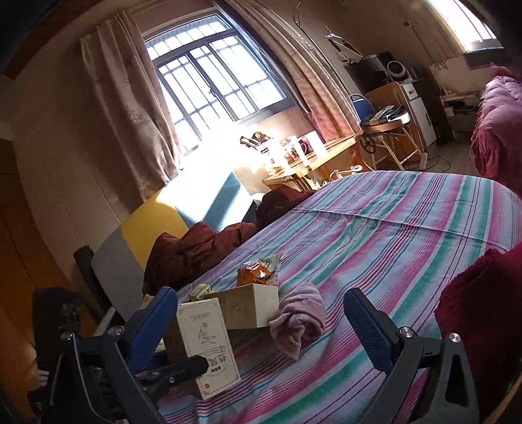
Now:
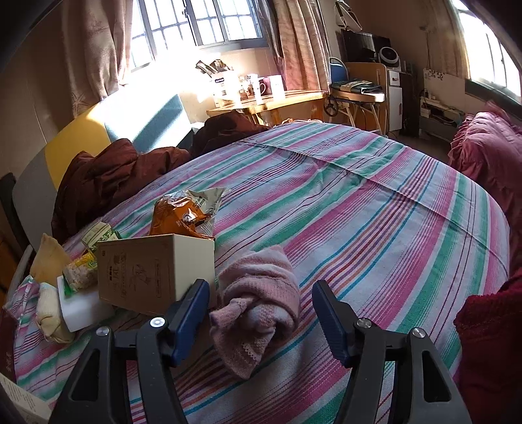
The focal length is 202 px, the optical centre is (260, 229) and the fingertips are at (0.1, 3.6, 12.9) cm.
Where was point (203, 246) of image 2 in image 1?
[271, 289]
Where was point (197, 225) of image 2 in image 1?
[266, 279]
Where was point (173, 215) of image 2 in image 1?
[251, 275]
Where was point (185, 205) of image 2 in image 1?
[257, 268]
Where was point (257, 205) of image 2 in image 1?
[307, 260]
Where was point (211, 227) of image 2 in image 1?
[276, 280]
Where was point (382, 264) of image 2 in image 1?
[384, 282]
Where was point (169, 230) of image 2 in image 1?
[250, 282]
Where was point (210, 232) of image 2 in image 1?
[275, 282]
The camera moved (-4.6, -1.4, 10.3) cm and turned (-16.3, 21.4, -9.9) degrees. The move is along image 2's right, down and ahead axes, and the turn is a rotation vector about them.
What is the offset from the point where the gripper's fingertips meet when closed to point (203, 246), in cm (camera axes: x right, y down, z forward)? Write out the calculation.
Match in image 1: (271, 289)
Lens distortion: too large to triangulate
Depth by eye ≈ 13.6 cm
Right of the camera = (x - centre x) * depth / focal length = (203 - 260) * 13.6 / 202 = -3.8 cm
Down from the camera = (y - centre y) * depth / focal length = (246 - 229) * 13.6 / 202 = 1.1 cm
Offset = (right, down, depth) - fingertips = (-3.8, 1.1, 13.6) - (0.1, 3.6, 12.9) = (-3.9, -2.5, 0.7) cm
If I closed now, would that point be between the fingertips? no
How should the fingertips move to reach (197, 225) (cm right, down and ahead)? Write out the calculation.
Match in image 1: (266, 279)
Lens distortion: too large to triangulate
Depth by eye ≈ 16.3 cm
Right of the camera = (x - centre x) * depth / focal length = (197 - 260) * 16.3 / 202 = -5.1 cm
Down from the camera = (y - centre y) * depth / focal length = (225 - 229) * 16.3 / 202 = -0.3 cm
Offset = (right, down, depth) - fingertips = (-5.1, -0.3, 16.3) - (0.1, 3.6, 12.9) = (-5.2, -3.9, 3.4) cm
If I closed now, would that point be between the fingertips? no
